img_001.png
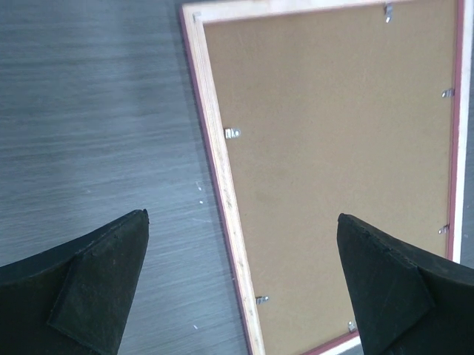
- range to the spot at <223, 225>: 34.1 centimetres
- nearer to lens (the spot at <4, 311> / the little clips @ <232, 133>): the spot at <4, 311>
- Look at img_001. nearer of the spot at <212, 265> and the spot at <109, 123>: the spot at <109, 123>
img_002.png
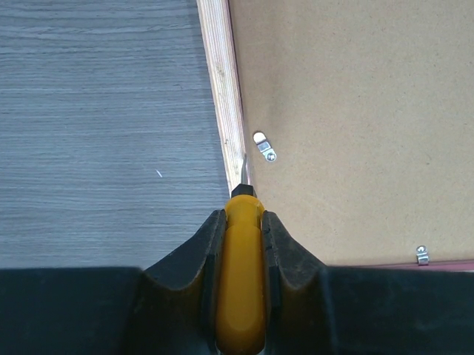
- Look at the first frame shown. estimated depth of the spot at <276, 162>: 33.7 centimetres
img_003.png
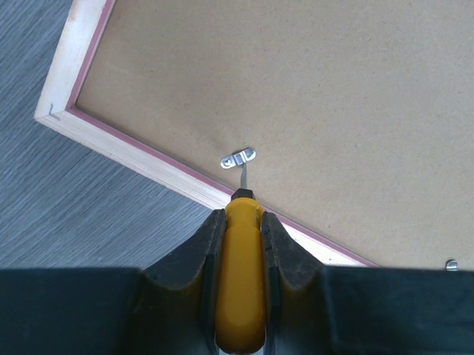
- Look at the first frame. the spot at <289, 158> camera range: 34.1 centimetres
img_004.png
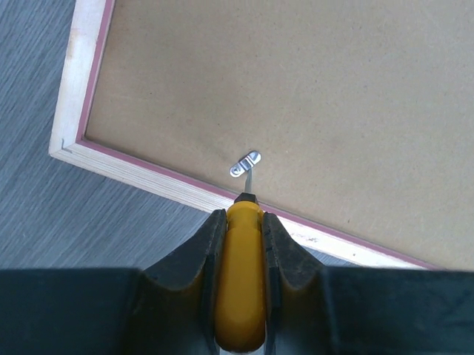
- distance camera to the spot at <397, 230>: 22.9 centimetres
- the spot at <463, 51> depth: 18.3 centimetres
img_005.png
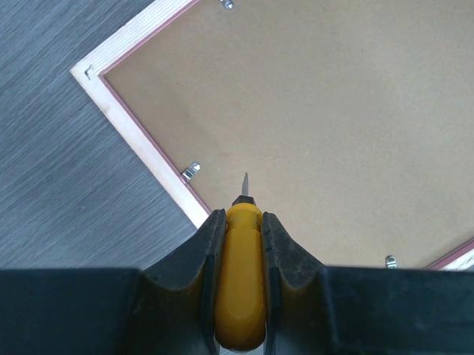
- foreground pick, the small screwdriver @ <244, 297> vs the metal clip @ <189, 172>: the small screwdriver
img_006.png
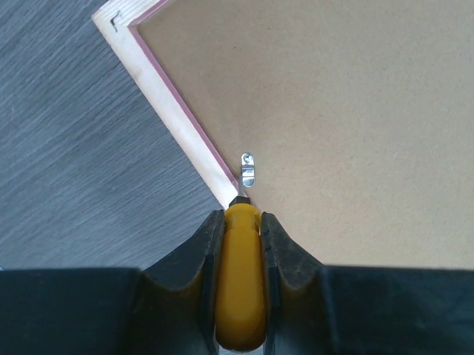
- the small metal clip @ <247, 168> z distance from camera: 21.7 centimetres
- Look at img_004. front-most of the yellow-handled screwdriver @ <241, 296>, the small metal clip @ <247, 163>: the yellow-handled screwdriver
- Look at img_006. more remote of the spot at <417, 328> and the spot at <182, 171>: the spot at <182, 171>
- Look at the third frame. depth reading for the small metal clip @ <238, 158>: 21.6 centimetres
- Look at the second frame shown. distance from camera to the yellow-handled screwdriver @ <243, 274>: 9.4 centimetres
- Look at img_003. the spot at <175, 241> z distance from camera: 24.7 centimetres
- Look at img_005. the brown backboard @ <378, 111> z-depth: 26.2 centimetres
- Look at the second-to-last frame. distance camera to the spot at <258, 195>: 28.4 centimetres
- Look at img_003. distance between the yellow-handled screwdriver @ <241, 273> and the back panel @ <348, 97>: 14.6 centimetres
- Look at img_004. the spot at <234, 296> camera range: 8.9 centimetres
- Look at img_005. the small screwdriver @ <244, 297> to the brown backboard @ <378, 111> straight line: 22.7 centimetres
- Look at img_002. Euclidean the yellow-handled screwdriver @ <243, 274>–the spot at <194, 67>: 15.1 centimetres
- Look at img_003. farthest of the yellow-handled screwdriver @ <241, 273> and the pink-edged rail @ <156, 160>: the pink-edged rail
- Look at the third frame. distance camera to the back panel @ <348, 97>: 19.8 centimetres
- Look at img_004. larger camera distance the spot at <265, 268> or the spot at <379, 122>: the spot at <379, 122>
